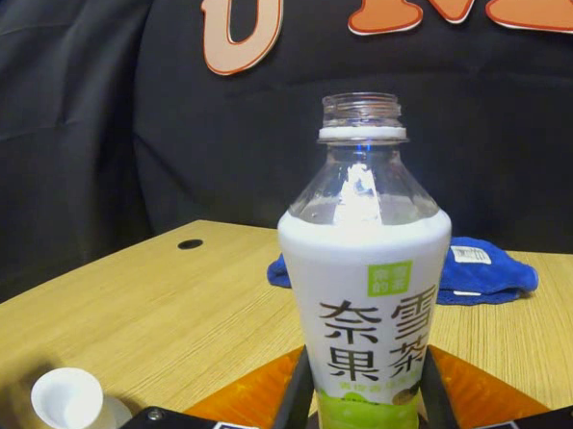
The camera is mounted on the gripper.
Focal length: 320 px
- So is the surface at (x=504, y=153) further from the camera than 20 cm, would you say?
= yes
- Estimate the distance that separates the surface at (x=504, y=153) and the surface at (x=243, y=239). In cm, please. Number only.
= 46.8
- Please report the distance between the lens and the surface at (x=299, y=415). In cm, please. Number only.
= 9.0
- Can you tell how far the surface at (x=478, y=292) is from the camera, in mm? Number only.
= 265
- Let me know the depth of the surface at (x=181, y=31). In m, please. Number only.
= 0.610
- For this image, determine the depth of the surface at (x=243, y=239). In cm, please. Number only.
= 58.5
